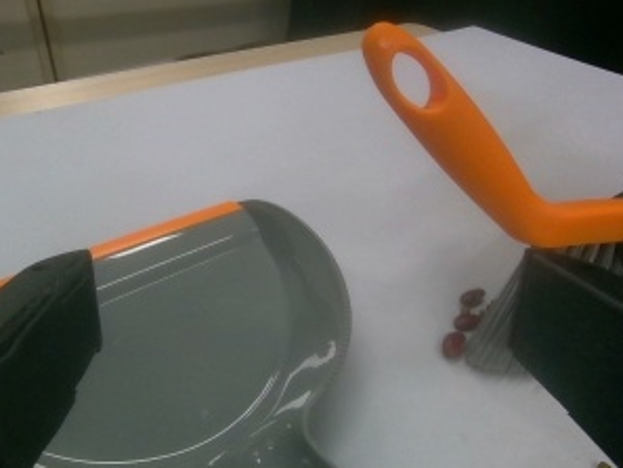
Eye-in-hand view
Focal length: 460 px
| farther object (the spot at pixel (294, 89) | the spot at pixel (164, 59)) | the spot at pixel (164, 59) |
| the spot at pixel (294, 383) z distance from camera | 19 cm |
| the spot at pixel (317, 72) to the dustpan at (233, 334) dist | 34 cm |
